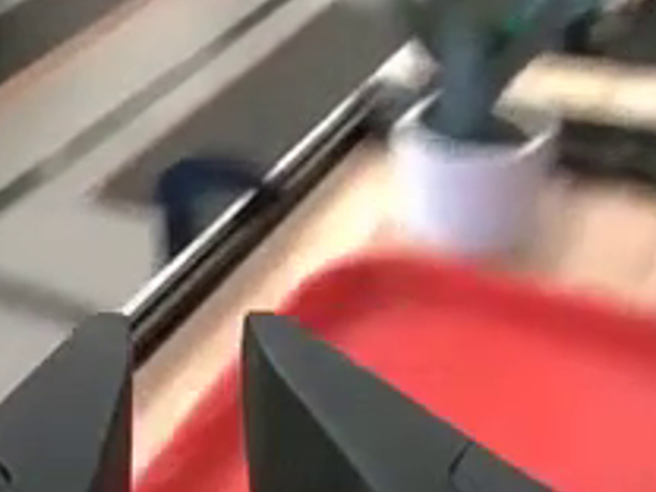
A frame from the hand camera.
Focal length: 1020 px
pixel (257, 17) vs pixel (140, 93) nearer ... Pixel (140, 93).
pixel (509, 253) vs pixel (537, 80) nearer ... Pixel (509, 253).
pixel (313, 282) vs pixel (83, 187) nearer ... Pixel (313, 282).
